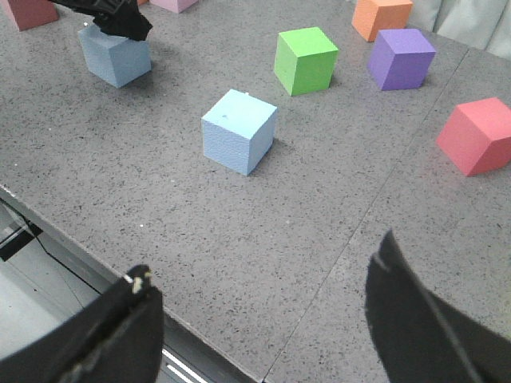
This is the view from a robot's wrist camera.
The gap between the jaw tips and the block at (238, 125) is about 30.7cm.
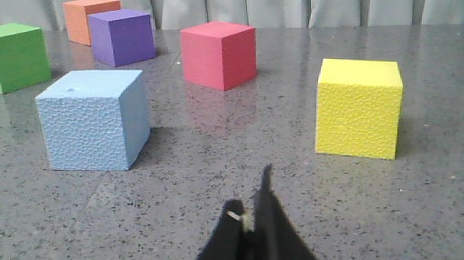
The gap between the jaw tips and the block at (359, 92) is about 22.8cm.
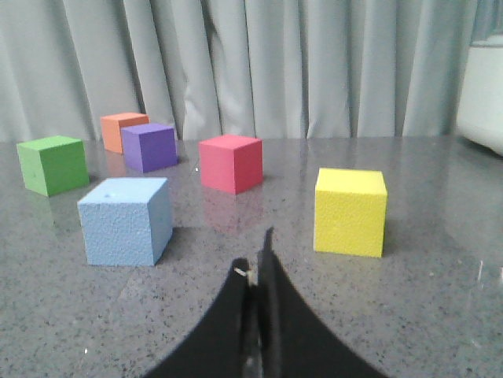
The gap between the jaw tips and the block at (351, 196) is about 23.0cm.
